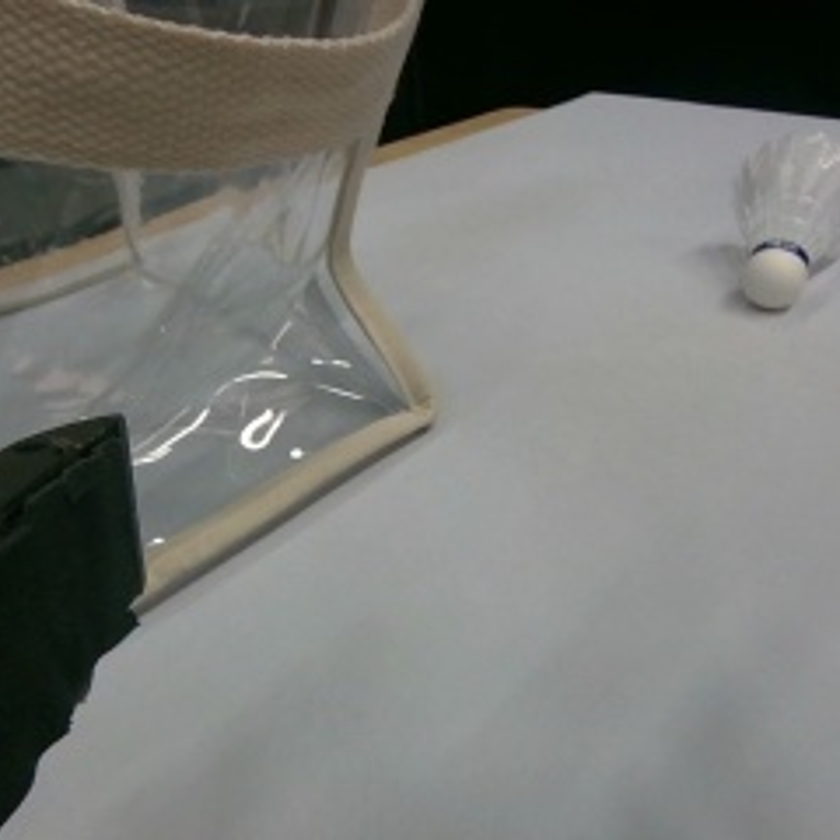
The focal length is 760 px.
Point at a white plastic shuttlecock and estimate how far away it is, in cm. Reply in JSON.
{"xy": [803, 187], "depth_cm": 33.6}
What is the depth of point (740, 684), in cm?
17.8
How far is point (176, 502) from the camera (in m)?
0.238
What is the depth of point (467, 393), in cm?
28.9
